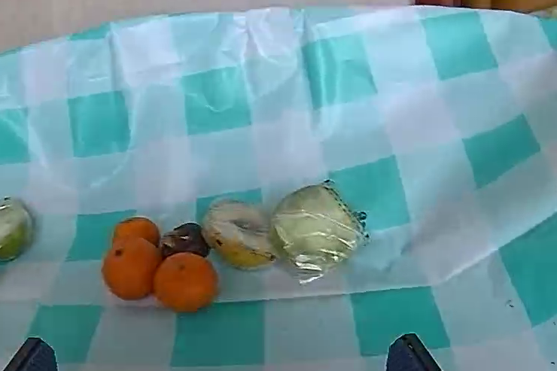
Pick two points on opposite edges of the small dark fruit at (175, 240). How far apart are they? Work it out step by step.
Real span ≈ 3.4 cm
Endpoints: (159, 241), (204, 239)
Apparent span = √((204 - 159)² + (241 - 239)²) = 45 px
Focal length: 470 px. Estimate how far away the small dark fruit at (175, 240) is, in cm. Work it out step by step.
Depth = focal length · real span / apparent span = 470 · 3.4 / 45 = 35.5 cm
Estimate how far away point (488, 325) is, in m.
0.251
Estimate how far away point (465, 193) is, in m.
0.303
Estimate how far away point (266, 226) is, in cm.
34.1
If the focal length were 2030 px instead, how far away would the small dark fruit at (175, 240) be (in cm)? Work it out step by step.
Depth = focal length · real span / apparent span = 2030 · 3.4 / 45 = 153.4 cm
